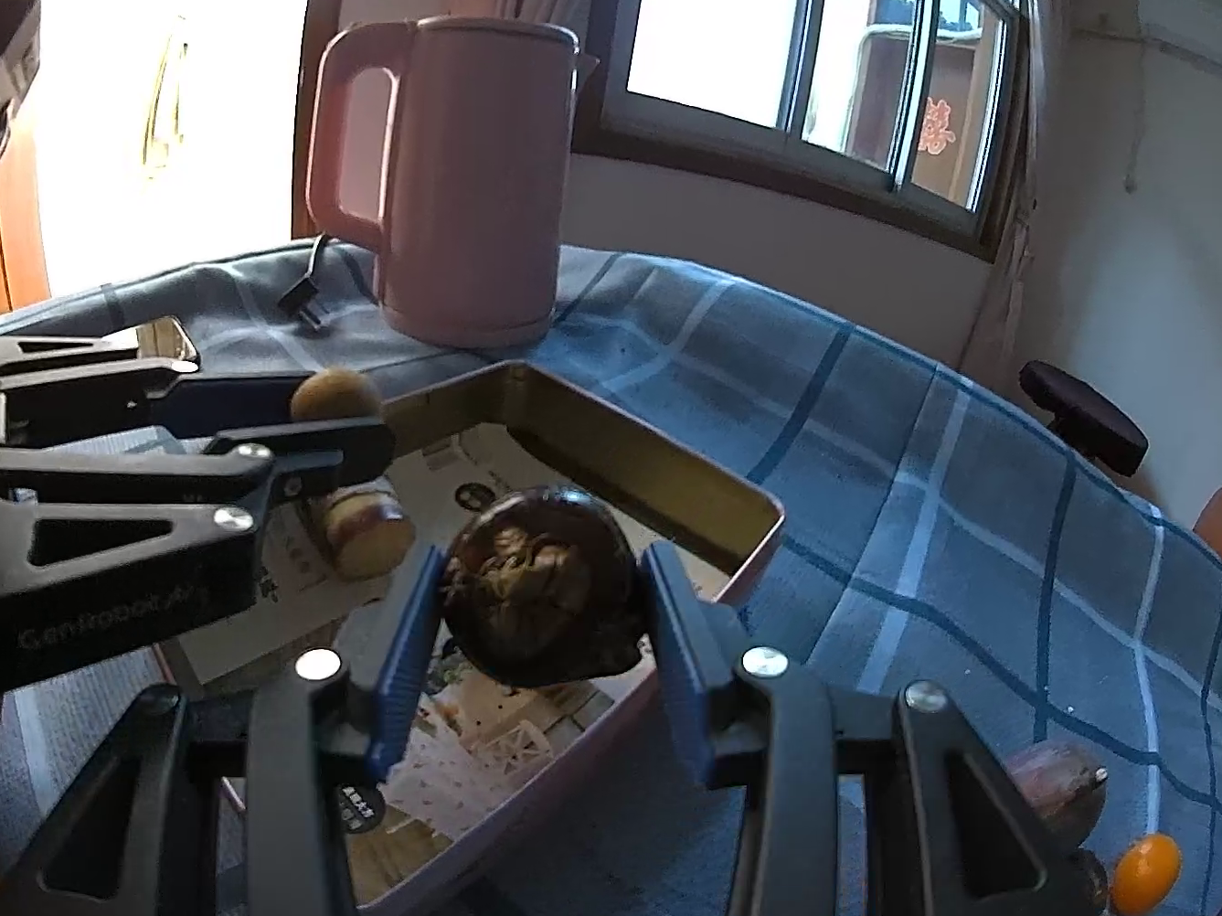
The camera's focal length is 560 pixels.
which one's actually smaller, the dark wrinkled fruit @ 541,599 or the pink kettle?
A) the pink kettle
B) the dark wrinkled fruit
B

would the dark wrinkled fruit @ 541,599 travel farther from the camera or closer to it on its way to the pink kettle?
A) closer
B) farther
B

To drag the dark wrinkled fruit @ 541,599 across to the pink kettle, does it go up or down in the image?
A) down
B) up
B

